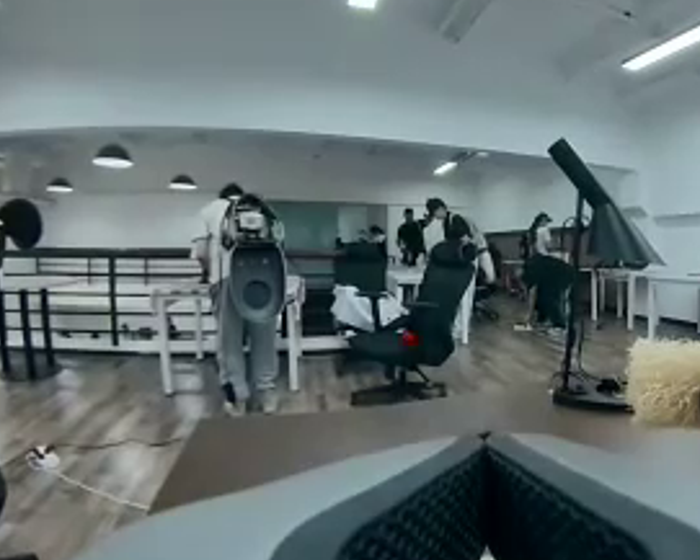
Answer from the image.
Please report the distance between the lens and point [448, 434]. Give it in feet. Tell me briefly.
That's 2.0 ft.

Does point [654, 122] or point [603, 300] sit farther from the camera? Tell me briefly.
Point [603, 300] lies farther out.

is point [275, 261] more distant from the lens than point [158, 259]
no

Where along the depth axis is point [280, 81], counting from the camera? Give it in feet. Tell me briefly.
About 11.8 ft from the camera.

